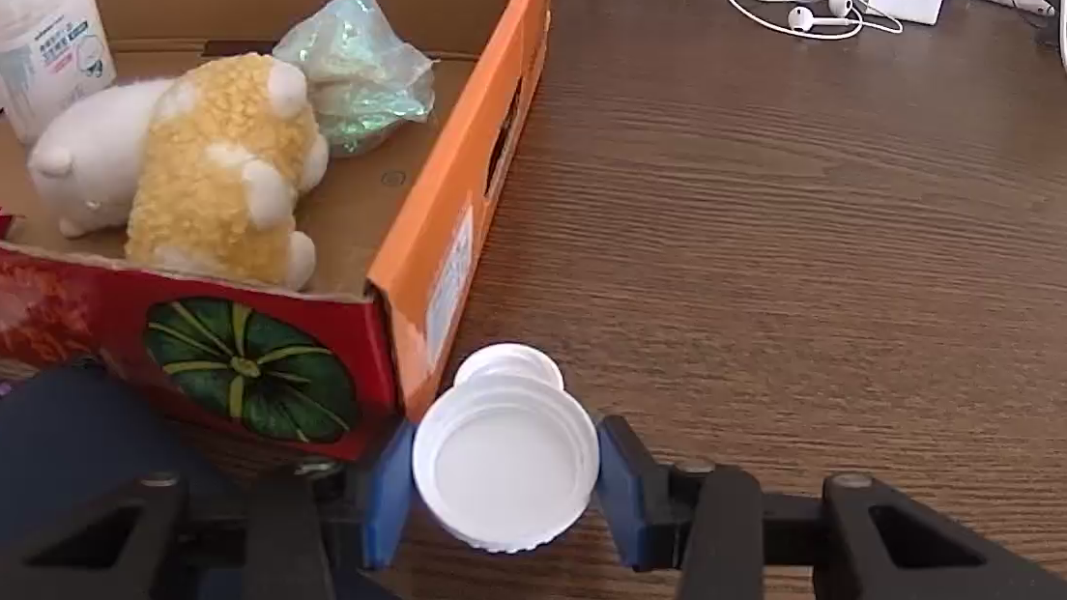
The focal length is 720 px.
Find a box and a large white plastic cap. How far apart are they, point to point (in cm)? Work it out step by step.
Box: at (437, 209), depth: about 16.5 cm
Large white plastic cap: at (506, 462), depth: about 12.2 cm
Difference across the image: about 5.0 cm
Depth difference = 16.5 - 12.2 = 4.3 cm
Distance = sqrt(difference across the image^2 + depth difference^2) = sqrt(5.0^2 + 4.3^2) = 6.6 cm
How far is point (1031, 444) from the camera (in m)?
0.19
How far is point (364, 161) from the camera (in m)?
0.29
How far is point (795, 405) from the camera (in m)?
0.20
